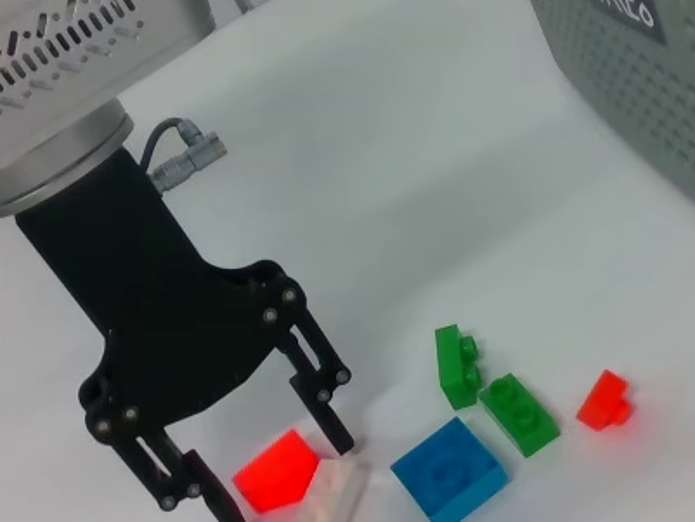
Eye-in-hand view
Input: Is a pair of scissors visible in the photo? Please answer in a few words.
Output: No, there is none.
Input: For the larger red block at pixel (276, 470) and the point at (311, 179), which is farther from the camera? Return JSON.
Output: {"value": "point at (311, 179)"}
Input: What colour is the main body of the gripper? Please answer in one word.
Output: Black
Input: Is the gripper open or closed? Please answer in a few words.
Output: The gripper is open.
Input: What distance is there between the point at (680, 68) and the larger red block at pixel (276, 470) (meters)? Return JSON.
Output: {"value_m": 0.212}
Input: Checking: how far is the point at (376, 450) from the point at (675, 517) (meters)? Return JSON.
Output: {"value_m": 0.121}
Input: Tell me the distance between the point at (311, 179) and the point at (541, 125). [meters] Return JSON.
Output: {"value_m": 0.133}
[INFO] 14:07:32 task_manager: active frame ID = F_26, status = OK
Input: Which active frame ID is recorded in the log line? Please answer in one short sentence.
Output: The active frame ID is F_26.
